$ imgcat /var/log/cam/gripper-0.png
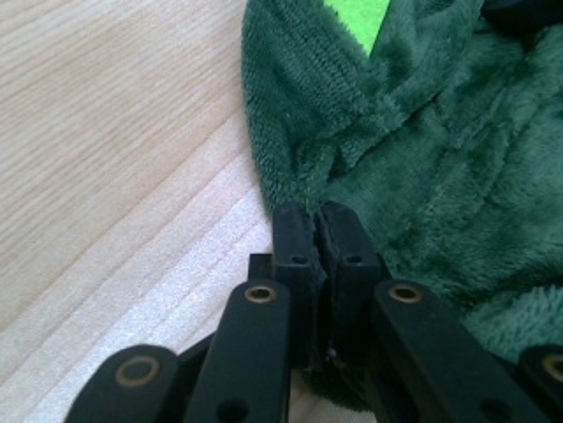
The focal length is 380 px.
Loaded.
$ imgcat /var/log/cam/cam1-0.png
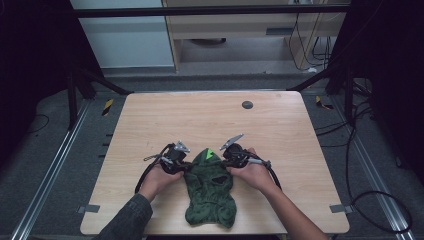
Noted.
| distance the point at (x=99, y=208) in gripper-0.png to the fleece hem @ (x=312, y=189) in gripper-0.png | 64 millimetres |
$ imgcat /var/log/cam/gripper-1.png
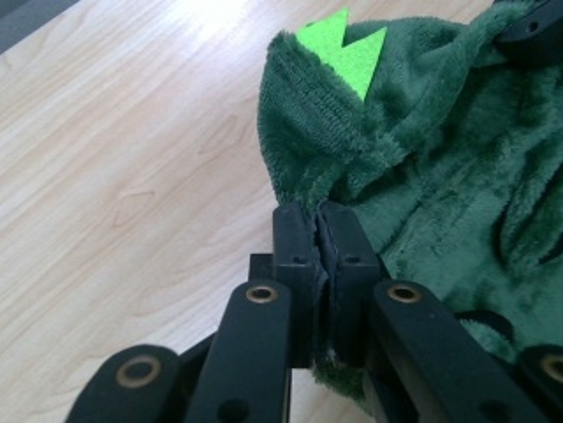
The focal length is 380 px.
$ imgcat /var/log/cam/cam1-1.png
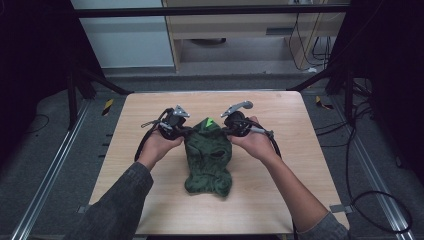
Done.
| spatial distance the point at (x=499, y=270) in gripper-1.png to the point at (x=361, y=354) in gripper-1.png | 115 millimetres |
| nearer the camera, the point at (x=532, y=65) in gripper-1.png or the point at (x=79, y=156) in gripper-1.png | the point at (x=532, y=65) in gripper-1.png |
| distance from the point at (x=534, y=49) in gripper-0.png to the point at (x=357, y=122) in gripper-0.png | 55 millimetres |
